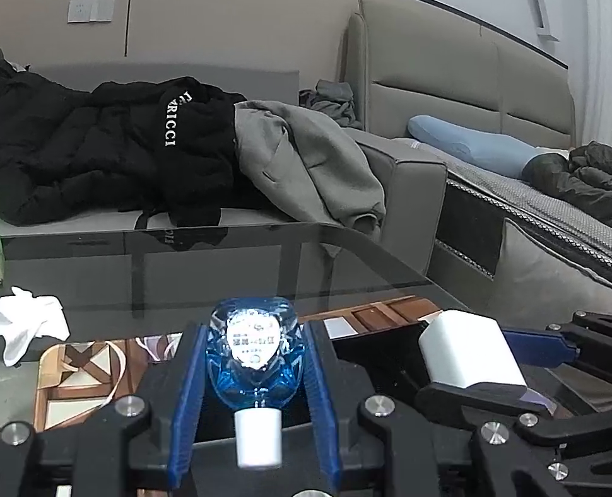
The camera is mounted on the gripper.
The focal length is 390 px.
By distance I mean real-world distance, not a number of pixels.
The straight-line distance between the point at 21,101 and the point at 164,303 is 823 millimeters.
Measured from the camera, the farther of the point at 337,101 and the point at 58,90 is the point at 337,101.
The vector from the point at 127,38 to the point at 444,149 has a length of 1224 millimeters.
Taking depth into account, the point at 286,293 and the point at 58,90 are 973 millimeters apart.
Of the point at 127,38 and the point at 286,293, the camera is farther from the point at 127,38.
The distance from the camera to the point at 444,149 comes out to 1296 millimeters.
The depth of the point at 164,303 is 366 millimeters.
